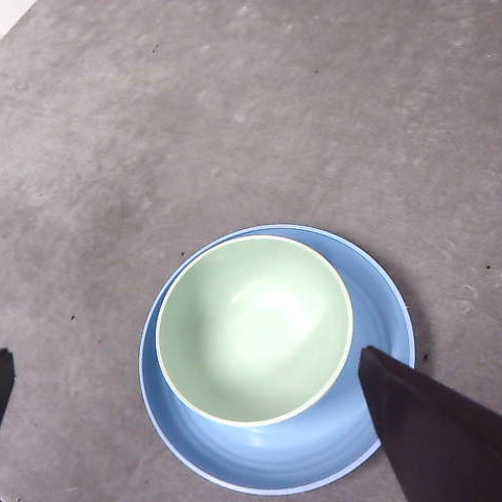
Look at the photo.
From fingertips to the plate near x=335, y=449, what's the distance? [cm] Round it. 23 centimeters
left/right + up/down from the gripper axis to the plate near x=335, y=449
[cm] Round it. Right: 10 centimeters, then down: 16 centimeters
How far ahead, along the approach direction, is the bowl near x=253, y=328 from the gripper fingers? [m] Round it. 0.22 meters
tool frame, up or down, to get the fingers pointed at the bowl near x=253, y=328 Down
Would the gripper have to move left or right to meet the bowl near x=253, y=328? Right
